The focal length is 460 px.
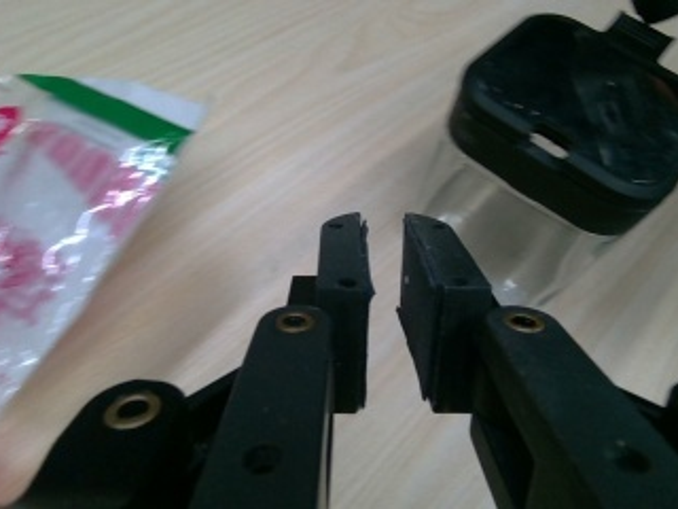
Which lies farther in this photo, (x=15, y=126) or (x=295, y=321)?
(x=15, y=126)

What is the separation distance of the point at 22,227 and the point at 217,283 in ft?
0.23

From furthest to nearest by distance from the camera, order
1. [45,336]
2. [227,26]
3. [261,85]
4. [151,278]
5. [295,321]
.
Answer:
[227,26] > [261,85] > [151,278] > [45,336] > [295,321]

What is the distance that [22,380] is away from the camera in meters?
0.14

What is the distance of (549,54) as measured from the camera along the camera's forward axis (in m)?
0.16

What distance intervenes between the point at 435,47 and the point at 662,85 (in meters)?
0.17

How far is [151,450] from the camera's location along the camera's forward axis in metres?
0.05

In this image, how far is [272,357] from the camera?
6.5 centimetres

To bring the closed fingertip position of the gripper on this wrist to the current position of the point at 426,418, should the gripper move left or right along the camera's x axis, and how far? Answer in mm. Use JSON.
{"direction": "right", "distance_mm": 21}

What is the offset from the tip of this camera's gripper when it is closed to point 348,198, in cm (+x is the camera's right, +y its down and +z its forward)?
(-0.8, -3.0, 11.6)

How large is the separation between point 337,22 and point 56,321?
251 mm

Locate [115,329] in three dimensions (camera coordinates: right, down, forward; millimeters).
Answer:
(-86, 29, 180)

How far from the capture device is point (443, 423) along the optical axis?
0.17m

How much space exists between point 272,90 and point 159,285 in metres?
0.13

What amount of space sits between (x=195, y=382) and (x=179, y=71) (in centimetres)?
17.8

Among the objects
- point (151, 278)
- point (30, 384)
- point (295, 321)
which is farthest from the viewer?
point (151, 278)

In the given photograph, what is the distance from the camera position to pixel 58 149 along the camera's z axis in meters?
0.16

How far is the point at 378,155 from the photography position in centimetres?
24.4

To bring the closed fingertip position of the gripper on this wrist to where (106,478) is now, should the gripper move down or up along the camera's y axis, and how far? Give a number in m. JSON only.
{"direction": "down", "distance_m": 0.021}

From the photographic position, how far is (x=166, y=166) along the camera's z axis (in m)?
0.16

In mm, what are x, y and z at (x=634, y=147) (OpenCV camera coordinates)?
(90, -32, 136)

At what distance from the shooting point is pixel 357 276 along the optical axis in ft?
0.27

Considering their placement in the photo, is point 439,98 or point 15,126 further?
point 439,98

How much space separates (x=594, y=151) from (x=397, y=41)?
0.665 feet

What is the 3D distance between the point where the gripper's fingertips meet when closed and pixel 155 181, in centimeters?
9.0

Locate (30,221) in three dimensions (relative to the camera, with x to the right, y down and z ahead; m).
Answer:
(-0.100, -0.011, 0.152)
